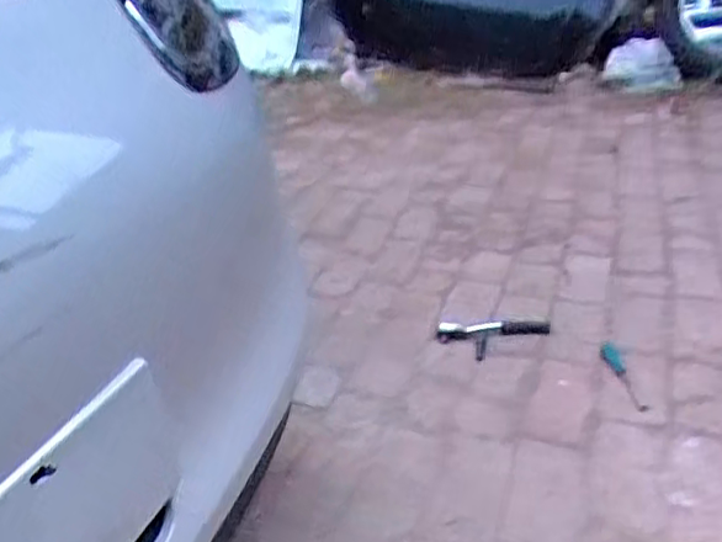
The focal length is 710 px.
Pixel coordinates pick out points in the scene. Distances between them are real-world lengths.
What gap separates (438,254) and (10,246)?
38.37 inches

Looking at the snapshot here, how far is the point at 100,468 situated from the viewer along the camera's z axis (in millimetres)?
533

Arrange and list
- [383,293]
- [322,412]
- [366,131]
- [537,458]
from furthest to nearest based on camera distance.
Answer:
[366,131] → [383,293] → [322,412] → [537,458]

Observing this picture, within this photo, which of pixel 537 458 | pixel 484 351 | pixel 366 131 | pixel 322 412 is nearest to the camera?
pixel 537 458

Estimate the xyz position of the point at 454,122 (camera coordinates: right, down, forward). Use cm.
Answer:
(28.5, -45.4, 218.0)

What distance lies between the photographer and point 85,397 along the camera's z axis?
3.552 feet

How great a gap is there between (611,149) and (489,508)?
1400 millimetres

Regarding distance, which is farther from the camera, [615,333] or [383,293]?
[383,293]

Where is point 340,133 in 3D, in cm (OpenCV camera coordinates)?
(-6.1, -41.4, 214.9)

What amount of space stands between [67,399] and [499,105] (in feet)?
5.911

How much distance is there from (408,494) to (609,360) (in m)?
0.522

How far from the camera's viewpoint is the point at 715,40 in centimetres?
233.4

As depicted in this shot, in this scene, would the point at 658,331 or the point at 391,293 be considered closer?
the point at 658,331

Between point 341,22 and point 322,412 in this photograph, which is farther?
point 341,22

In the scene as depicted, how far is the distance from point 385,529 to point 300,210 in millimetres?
877

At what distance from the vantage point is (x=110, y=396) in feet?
1.735

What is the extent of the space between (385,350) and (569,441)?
0.411 m

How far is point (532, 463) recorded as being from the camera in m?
1.168

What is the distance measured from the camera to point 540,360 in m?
1.401

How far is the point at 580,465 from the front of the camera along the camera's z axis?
116.5 centimetres

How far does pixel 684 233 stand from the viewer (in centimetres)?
184.0

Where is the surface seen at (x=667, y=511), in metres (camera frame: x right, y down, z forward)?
(0.464, 0.365, 1.079)

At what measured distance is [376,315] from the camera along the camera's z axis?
1.525 meters
